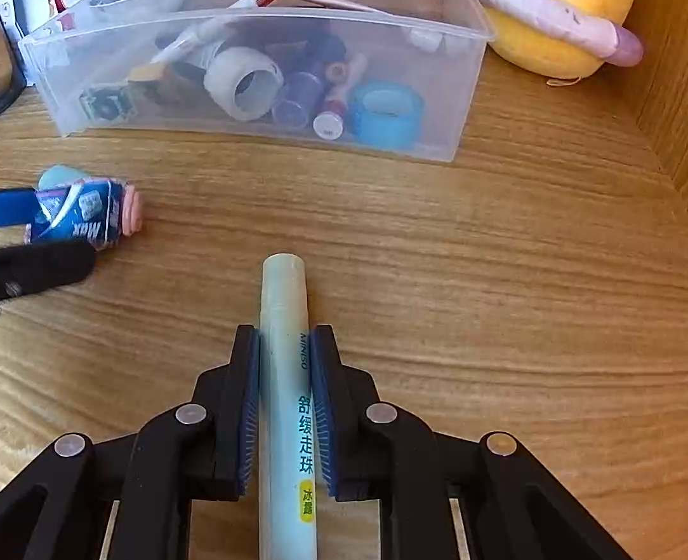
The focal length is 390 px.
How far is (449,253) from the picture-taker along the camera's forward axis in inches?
6.28

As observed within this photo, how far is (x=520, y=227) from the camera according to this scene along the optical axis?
0.169m

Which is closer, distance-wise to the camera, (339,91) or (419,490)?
(419,490)

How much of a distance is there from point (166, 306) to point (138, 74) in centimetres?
12.8

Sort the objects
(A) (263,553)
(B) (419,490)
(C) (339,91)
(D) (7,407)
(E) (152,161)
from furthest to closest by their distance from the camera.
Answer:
(E) (152,161) → (C) (339,91) → (D) (7,407) → (A) (263,553) → (B) (419,490)

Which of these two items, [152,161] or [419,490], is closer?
[419,490]

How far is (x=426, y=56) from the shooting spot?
0.142 meters

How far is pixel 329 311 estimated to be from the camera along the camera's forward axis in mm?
142

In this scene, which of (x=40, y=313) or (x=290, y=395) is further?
(x=40, y=313)

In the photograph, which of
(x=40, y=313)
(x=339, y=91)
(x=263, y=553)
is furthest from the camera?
(x=339, y=91)

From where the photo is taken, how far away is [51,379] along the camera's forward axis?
117mm

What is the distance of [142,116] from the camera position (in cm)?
19.2

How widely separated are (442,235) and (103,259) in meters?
0.150

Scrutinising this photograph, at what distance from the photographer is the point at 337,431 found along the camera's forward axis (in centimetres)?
7.7

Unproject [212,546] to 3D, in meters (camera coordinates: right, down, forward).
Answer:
(-0.035, 0.082, 0.093)

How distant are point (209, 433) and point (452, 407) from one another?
0.082 metres

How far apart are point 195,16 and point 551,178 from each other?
0.198 meters

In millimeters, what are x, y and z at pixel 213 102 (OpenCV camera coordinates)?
(-66, -92, 180)

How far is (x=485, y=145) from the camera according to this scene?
7.96 inches

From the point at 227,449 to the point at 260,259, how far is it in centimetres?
9.5

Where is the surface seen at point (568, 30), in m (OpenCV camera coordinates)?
(0.143, -0.139, 0.170)

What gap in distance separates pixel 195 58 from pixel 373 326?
147mm

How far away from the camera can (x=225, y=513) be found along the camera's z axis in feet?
0.328
